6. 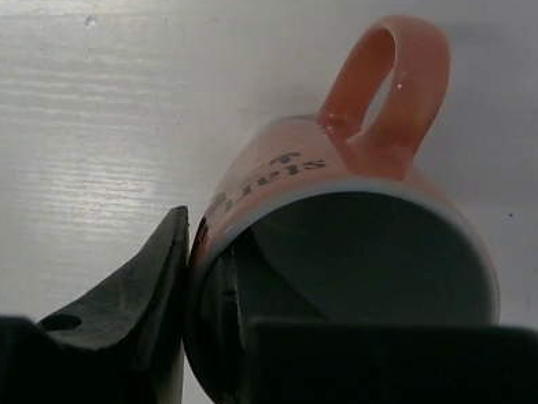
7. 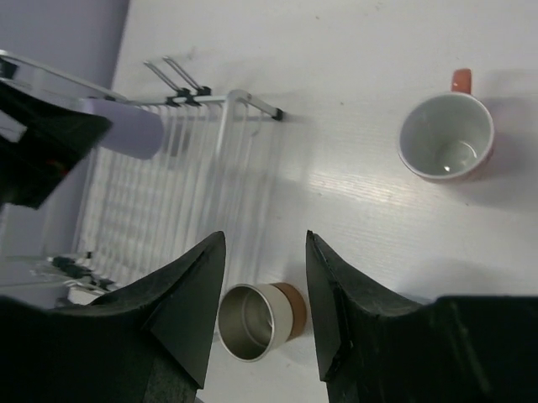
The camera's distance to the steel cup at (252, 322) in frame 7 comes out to 390 millimeters.
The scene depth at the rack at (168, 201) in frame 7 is 556 millimeters.
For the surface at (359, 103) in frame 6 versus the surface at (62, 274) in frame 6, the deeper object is the surface at (62, 274) in frame 6.
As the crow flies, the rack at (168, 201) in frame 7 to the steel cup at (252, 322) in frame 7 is 267 millimeters.
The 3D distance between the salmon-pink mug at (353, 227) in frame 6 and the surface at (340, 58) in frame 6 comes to 58 millimeters.
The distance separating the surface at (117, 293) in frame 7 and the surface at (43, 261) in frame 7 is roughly 622 millimeters.
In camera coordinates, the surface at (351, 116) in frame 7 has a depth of 388 millimeters.
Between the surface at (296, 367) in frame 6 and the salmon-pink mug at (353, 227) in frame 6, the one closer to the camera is the surface at (296, 367) in frame 6.
